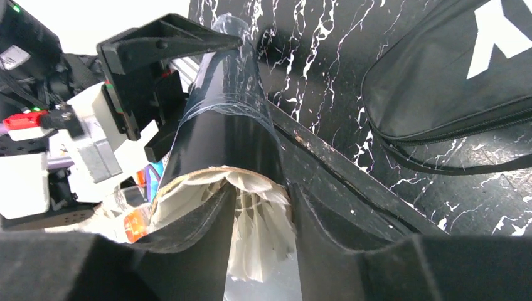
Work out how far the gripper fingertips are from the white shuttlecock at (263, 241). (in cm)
2.8
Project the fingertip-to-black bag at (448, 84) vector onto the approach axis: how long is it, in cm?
12.4
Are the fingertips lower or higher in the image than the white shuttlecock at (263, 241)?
higher
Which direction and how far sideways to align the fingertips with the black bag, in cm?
right 16.6
